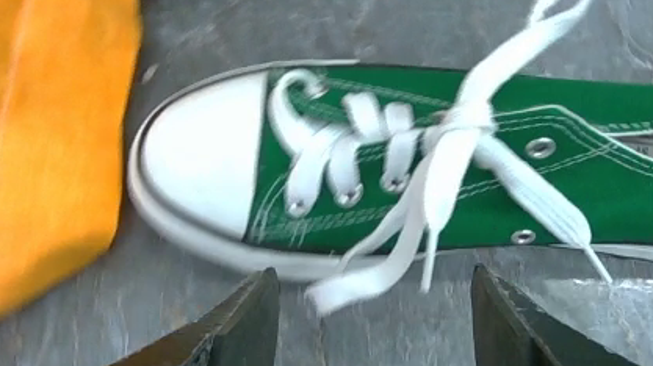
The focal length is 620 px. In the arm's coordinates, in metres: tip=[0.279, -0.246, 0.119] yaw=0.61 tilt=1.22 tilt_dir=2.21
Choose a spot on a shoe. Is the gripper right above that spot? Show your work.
Shoe: pixel (290, 166)
Where the gripper would land: (399, 340)
Gap right in the picture ≈ -0.038 m
Gap up in the picture ≈ 0.058 m
Picture right, in the arm's axes = (cos(yaw), sin(yaw)) = (cos(0.61), sin(0.61)) = (0.820, 0.573)
Picture up, in the arm's axes = (-sin(yaw), cos(yaw)) = (-0.573, 0.820)
Move = gap right × picture right + gap up × picture up = -0.038 × (0.820, 0.573) + 0.058 × (-0.573, 0.820) = (-0.064, 0.026) m
Target = tip + move = (0.279, -0.246) + (-0.064, 0.026) = (0.215, -0.220) m
Distance to move = √((-0.064)² + 0.026²) = 0.069 m
Lined up (within 0.02 m)? 0.069 ≥ 0.02, so no
